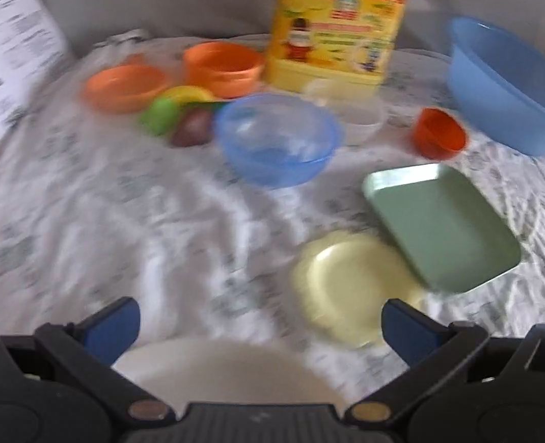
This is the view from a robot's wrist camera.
From the viewpoint of this photo, point 110,156 is 33.2 cm away.
The segment joining point 496,243 and the white plate at 225,366 has a length of 28.1 cm.
The estimated depth of point 496,243 from the camera is 32.5 cm.
Measured from the camera, point 352,67 is 42.9 cm away.
The white plate at 225,366 lies at roughly 20.6 cm from the camera.
